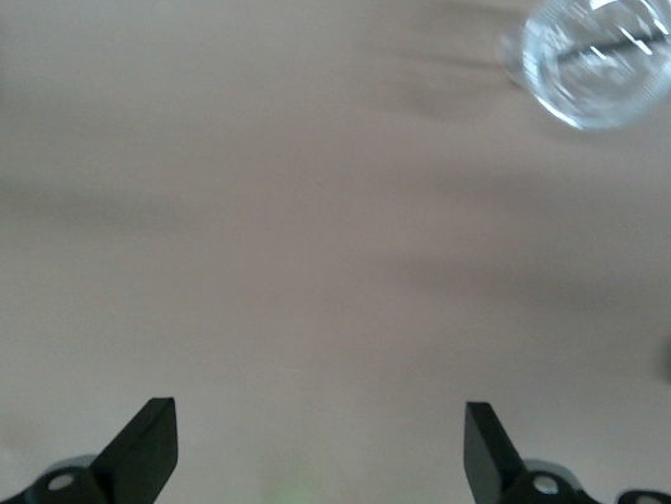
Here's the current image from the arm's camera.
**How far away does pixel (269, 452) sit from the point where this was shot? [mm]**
622

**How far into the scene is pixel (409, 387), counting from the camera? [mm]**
574

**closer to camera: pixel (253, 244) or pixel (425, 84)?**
pixel (425, 84)

